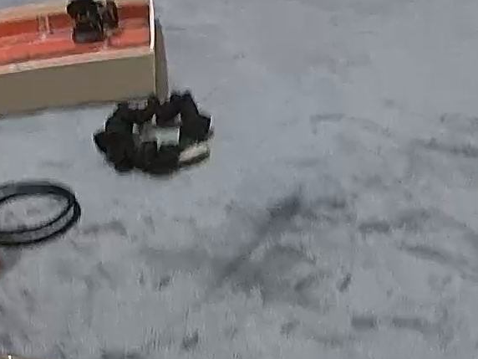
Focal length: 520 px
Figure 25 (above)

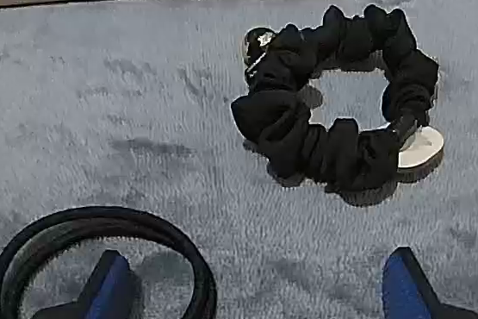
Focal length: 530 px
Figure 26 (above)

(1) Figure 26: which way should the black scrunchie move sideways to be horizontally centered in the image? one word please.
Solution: Left
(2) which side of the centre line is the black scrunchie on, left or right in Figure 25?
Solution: Left
